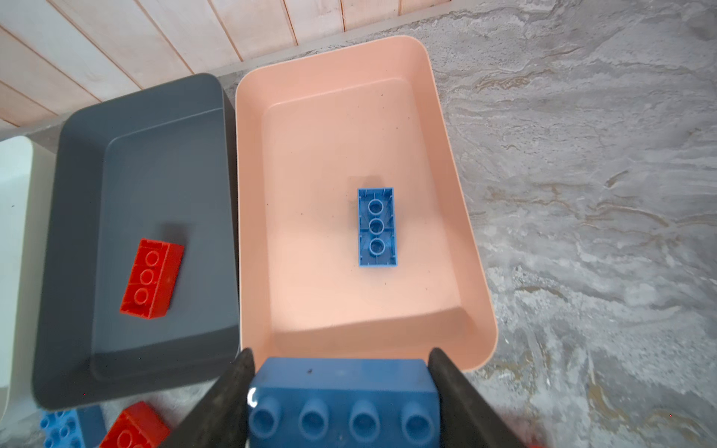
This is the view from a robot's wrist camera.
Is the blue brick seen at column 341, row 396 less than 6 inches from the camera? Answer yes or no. Yes
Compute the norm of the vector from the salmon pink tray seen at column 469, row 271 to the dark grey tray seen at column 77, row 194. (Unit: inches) In the real scene, the salmon pink tray seen at column 469, row 271 and the dark grey tray seen at column 77, row 194 are separated by 15.4 inches, point to point.
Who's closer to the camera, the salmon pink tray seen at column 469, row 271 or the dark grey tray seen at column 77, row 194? Between the salmon pink tray seen at column 469, row 271 and the dark grey tray seen at column 77, row 194, the one more in the foreground is the salmon pink tray.
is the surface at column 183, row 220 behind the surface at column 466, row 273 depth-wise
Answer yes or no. Yes
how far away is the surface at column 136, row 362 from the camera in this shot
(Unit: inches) The surface at column 136, row 362 lies at roughly 9.3 inches from the camera.
